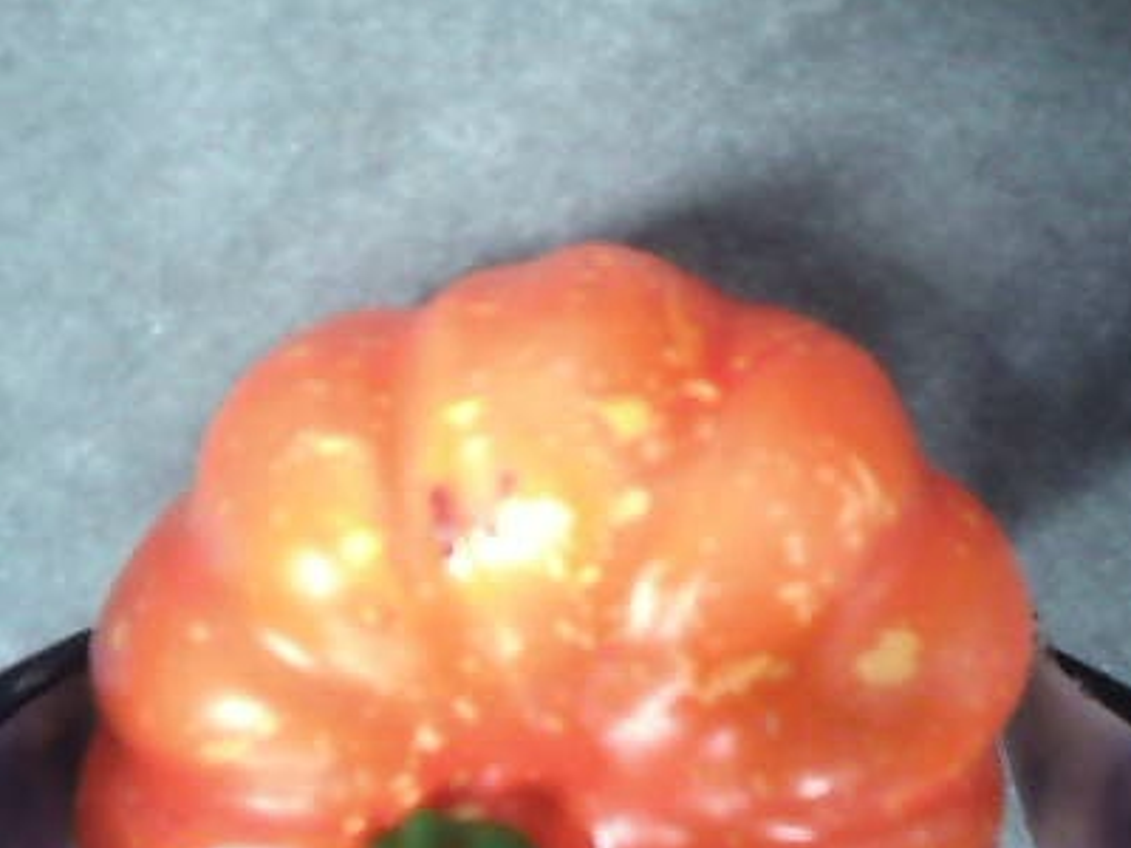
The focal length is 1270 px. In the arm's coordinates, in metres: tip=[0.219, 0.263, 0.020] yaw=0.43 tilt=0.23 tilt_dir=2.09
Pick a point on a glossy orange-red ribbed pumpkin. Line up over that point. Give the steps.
Glossy orange-red ribbed pumpkin: at (552, 654)
Where the gripper would land: (561, 666)
Gap right in the picture ~ -0.001 m
Gap up in the picture ~ 0.016 m
Picture right, in the arm's axes = (cos(yaw), sin(yaw)) = (cos(0.43), sin(0.43)) = (0.909, 0.417)
Picture up, in the arm's axes = (-sin(yaw), cos(yaw)) = (-0.417, 0.909)
Move = gap right * picture right + gap up * picture up = -0.001 * (0.909, 0.417) + 0.016 * (-0.417, 0.909) = (-0.008, 0.014) m
Target = tip + move = (0.219, 0.263) + (-0.008, 0.014) = (0.211, 0.277) m
Distance to move = sqrt((-0.008)**2 + 0.014**2) = 0.016 m
Lined up before moving (within 0.02 m)? 0.016 < 0.02, so yes
